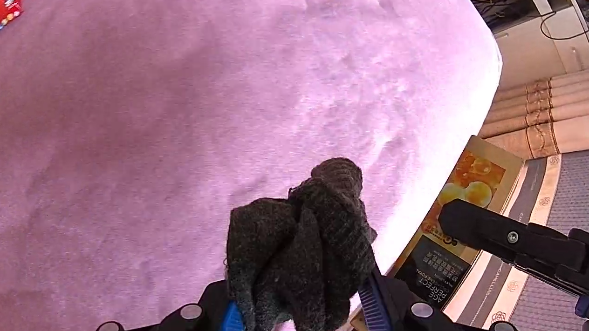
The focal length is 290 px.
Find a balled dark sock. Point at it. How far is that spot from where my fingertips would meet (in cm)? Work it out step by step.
Where the fingertips would meet: at (305, 261), depth ~ 13.1 cm
Balled dark sock: at (300, 253), depth ~ 8.5 cm
Ahead = object depth - fingertip depth = 8.5 - 13.1 = -4.6 cm
Right of the fingertips ~ -0.1 cm
Down from the fingertips ~ -1.5 cm
Total distance = sqrt(ahead**2 + right**2 + down**2) = sqrt((-4.6)**2 + (-0.1)**2 + (-1.5)**2) = 4.8 cm
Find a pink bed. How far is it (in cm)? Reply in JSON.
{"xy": [165, 109], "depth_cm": 20.7}
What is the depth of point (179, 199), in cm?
21.1
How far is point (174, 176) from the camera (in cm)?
21.0
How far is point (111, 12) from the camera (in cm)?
18.1
